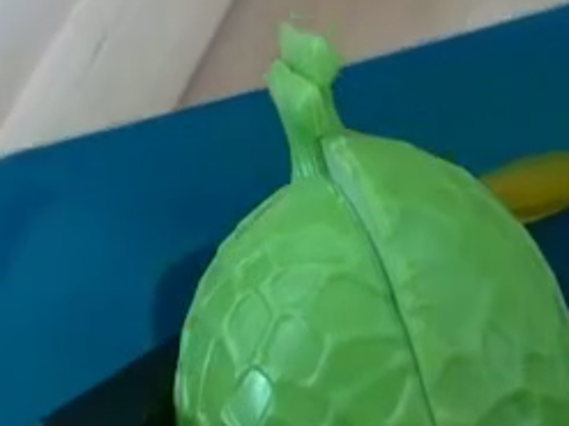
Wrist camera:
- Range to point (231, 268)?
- About 7.9 centimeters
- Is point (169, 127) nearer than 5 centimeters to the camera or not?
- No
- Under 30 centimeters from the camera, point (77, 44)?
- Yes
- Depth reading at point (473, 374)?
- About 6.7 centimeters
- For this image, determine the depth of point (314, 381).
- About 6.7 centimeters
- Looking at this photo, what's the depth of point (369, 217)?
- About 7.4 centimeters
